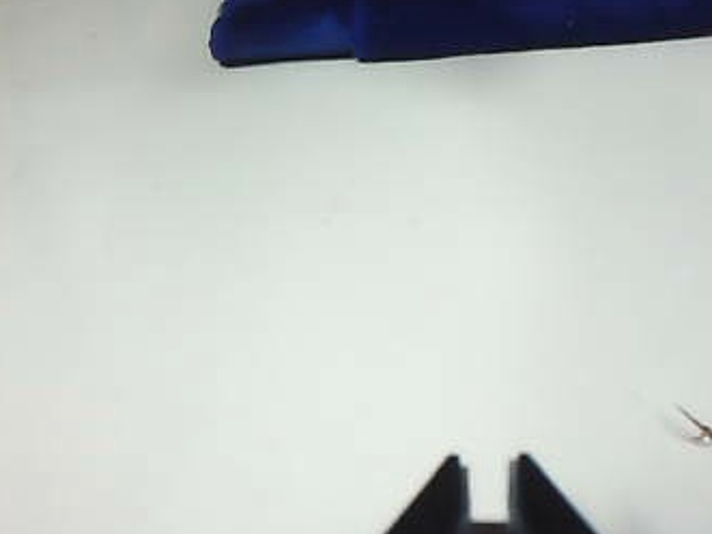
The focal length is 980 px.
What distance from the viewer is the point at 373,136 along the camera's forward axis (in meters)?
0.295

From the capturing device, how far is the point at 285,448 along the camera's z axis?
0.197 meters

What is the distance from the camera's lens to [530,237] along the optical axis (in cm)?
24.0

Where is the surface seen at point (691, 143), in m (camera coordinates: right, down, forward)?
(0.094, -0.035, 0.265)

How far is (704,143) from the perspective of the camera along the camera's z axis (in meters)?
0.264

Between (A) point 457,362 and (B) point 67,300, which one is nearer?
(A) point 457,362

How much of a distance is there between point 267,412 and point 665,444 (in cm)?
8.0

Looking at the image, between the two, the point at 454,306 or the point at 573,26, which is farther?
the point at 573,26

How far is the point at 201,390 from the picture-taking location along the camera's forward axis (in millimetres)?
214

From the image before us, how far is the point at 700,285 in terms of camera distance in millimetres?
217

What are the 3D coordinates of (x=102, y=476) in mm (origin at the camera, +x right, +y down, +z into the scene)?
(-49, 40, 199)

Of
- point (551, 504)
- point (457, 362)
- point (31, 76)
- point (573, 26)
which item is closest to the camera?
point (551, 504)

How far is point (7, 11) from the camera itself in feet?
1.406

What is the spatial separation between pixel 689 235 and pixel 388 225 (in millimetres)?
77

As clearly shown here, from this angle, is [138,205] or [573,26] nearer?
[138,205]

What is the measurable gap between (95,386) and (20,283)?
0.055 metres

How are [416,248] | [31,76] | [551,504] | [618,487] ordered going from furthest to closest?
[31,76] > [416,248] > [618,487] > [551,504]

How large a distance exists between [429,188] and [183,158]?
8.2 centimetres

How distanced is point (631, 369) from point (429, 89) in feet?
0.469

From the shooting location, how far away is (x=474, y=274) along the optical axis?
23.2 cm

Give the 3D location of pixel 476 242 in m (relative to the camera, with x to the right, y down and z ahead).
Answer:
(0.030, -0.006, 0.242)

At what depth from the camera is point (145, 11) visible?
410 mm
